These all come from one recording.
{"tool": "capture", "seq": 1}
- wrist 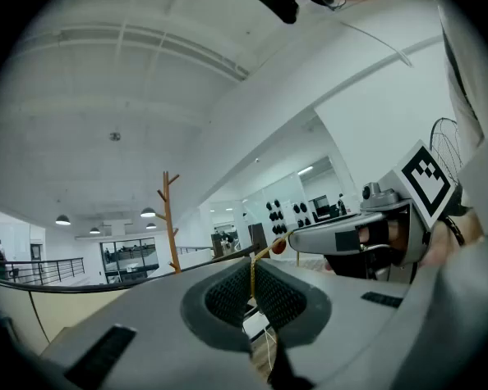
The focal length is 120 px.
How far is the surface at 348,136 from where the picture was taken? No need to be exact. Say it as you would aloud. Seventy-seven centimetres.
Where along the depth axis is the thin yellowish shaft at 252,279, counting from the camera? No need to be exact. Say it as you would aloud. Ten centimetres.
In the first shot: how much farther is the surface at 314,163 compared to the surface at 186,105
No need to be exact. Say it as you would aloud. Eighty-six centimetres.
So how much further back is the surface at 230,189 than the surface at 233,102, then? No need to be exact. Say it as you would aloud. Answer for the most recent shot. Two hundred ninety-three centimetres.
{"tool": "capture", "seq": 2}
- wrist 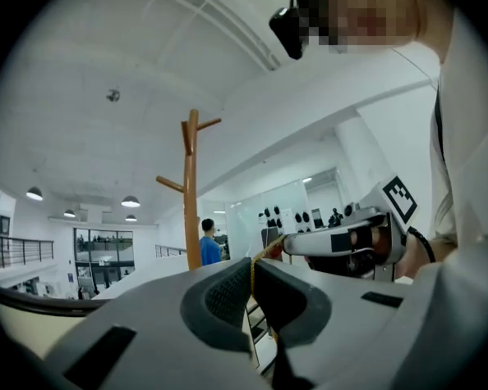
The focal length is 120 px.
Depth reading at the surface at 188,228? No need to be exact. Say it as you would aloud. Twenty-seven centimetres.
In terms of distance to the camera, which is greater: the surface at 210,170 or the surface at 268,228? The surface at 210,170.
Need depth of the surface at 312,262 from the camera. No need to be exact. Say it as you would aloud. Fourteen centimetres.
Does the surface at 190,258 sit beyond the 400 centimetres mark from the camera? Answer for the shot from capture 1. No.
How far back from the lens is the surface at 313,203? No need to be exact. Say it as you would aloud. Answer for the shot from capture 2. Four hundred eighty-nine centimetres.
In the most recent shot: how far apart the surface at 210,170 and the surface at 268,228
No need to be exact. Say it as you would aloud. One hundred forty-nine centimetres.
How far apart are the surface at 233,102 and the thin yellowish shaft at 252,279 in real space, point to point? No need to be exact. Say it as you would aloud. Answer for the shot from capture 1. Two hundred forty-eight centimetres.
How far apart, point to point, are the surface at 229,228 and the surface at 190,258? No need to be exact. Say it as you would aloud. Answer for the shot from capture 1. Two hundred sixty-one centimetres.
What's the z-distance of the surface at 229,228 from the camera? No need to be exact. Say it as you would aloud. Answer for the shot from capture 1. Four hundred seventy-nine centimetres.
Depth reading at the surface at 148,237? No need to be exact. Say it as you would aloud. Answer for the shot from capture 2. Five hundred eighteen centimetres.
